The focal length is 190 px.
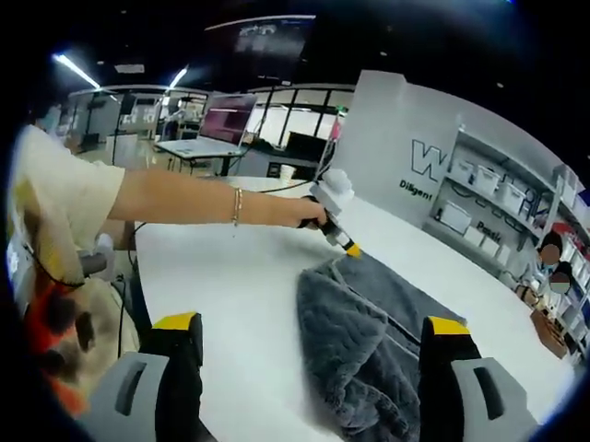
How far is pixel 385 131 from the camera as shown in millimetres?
2389

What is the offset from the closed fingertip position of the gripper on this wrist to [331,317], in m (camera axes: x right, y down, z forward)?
(0.024, 0.061, 0.109)

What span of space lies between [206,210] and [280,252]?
182mm

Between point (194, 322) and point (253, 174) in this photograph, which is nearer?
point (194, 322)

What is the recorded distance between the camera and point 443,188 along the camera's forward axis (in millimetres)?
2080

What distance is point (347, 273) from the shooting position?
0.37 meters

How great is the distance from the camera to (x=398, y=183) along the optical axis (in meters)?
2.49

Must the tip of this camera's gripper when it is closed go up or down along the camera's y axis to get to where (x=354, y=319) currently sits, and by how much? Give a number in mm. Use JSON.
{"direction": "down", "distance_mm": 65}

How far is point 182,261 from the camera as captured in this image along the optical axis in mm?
284

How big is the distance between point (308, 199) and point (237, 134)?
19.86 inches

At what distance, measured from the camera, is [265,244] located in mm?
419

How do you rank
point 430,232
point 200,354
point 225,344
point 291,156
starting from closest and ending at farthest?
point 200,354
point 225,344
point 430,232
point 291,156

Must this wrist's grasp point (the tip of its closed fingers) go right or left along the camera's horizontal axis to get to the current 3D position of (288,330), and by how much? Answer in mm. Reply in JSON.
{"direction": "left", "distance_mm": 34}

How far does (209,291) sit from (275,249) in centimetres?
18.4

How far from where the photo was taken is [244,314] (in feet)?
0.78

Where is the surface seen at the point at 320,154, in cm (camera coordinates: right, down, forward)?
(27.3, -130.9, 323.7)

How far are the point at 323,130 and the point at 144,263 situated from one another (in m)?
3.99

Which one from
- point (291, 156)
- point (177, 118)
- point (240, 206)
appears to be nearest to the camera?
point (240, 206)

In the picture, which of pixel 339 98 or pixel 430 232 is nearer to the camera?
pixel 430 232

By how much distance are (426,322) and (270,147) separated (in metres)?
3.00

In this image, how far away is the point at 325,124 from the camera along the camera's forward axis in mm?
3534

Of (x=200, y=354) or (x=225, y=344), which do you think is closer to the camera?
(x=200, y=354)

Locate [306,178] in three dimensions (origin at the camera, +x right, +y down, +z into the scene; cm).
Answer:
(2.8, -78.8, 295.7)

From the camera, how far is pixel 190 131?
3.56m

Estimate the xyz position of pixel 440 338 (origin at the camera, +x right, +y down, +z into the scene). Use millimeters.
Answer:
(65, 53, 66)

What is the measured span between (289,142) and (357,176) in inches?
70.52

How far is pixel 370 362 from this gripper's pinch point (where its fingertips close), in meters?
0.14
